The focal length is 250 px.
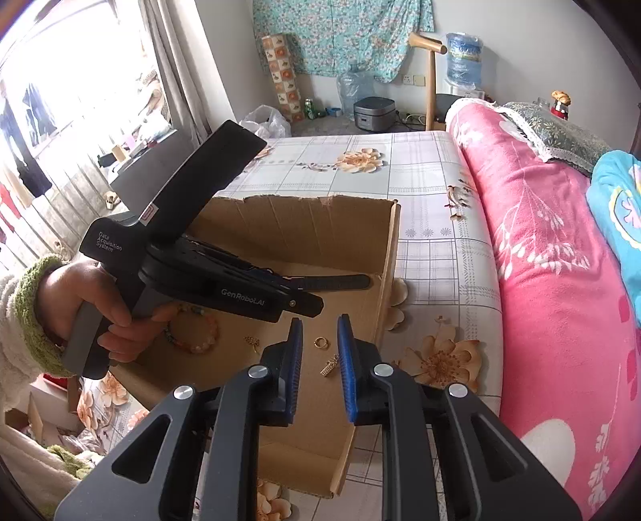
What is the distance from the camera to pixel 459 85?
1.076m

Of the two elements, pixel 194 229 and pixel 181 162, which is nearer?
pixel 194 229

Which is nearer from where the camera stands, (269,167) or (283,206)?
(283,206)

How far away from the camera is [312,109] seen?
1.678 metres

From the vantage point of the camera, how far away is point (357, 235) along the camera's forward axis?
0.809 ft

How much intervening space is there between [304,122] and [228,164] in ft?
6.275

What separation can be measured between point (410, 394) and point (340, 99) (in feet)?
6.593

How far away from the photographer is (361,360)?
0.283ft

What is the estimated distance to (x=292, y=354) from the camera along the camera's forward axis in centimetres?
9.2

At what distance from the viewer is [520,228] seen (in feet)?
0.831

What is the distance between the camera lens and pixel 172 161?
1292 millimetres

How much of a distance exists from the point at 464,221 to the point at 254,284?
298mm

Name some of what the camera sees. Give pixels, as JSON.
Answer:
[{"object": "beaded bracelet", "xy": [194, 329]}]

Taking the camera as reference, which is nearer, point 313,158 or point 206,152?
point 206,152

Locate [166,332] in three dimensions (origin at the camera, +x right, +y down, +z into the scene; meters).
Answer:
(-0.213, 0.094, 0.288)

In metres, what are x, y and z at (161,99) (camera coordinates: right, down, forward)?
(-1.176, -1.246, 1.246)

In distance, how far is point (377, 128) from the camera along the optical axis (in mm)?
1378

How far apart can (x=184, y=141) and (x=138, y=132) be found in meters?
0.516
